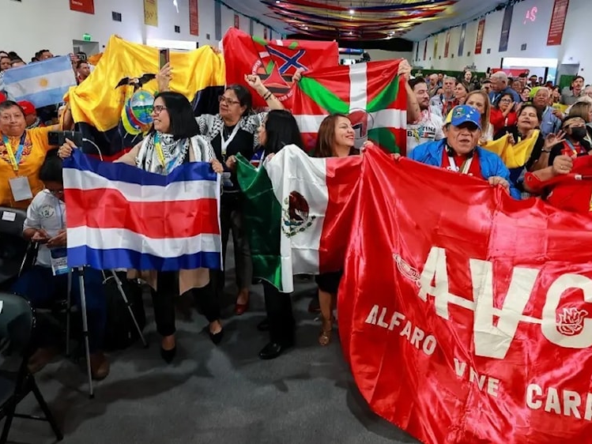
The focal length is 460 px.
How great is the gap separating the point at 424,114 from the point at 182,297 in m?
2.85

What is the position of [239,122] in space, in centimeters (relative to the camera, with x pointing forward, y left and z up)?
(369, 44, 80)

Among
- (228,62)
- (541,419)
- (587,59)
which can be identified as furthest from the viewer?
(587,59)

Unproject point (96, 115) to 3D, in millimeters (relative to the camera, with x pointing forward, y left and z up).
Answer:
(4704, 1977, 1057)

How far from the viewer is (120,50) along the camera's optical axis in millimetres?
5102

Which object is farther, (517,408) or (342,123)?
(342,123)

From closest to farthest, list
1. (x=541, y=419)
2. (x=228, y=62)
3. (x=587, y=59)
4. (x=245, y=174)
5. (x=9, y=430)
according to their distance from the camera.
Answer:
(x=541, y=419), (x=9, y=430), (x=245, y=174), (x=228, y=62), (x=587, y=59)

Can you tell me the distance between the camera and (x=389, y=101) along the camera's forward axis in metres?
3.75

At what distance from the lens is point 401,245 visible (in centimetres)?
239

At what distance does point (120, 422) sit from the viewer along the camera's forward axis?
2595mm

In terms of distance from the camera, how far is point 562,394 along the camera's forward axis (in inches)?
76.2

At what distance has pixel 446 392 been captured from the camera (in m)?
2.16

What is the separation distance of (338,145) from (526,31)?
18850 mm

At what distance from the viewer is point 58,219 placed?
302 cm

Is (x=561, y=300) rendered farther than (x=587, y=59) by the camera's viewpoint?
No

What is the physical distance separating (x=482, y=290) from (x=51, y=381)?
2.62 metres

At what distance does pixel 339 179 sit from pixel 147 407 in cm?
176

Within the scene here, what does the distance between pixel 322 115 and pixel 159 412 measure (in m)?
2.52

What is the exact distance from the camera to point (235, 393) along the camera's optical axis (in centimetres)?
283

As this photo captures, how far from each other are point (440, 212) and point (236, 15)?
30226 millimetres

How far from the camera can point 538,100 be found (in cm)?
547

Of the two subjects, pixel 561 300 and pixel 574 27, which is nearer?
pixel 561 300

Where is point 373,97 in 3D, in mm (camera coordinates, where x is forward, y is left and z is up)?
(3779, -649, 1040)
